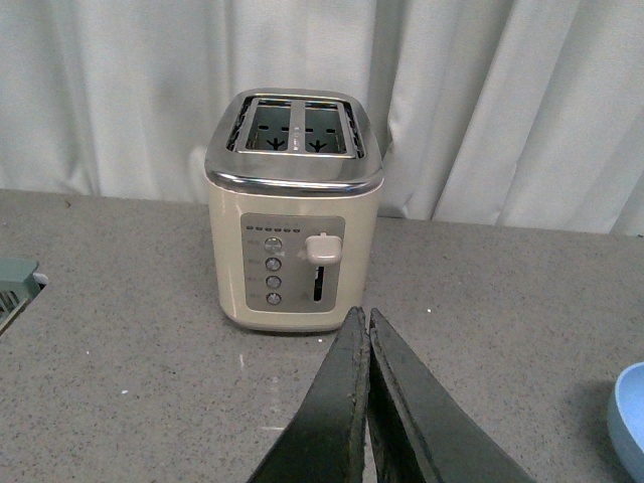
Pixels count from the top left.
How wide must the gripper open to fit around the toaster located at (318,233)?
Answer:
5.4 in
